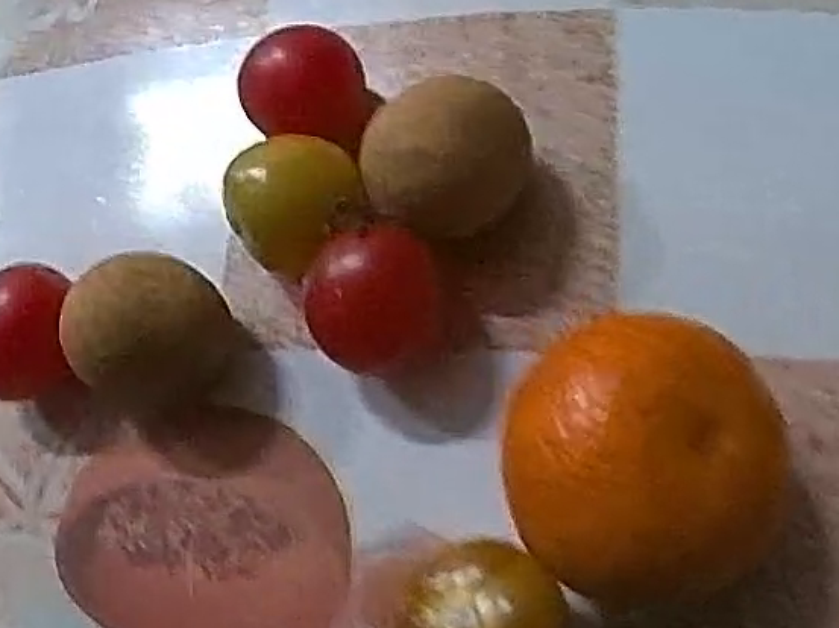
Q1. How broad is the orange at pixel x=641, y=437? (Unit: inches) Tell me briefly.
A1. Width-wise, the orange at pixel x=641, y=437 comes in at 1.4 in.

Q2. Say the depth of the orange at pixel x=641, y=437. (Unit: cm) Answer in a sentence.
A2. The distance between the lens and the orange at pixel x=641, y=437 is 10.3 cm.

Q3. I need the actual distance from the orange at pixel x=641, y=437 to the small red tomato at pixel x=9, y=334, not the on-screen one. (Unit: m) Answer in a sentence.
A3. From the orange at pixel x=641, y=437 to the small red tomato at pixel x=9, y=334 it is 0.103 m.

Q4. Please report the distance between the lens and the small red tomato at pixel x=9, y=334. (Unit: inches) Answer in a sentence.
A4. Looking through the camera, the small red tomato at pixel x=9, y=334 is about 5.7 in away.

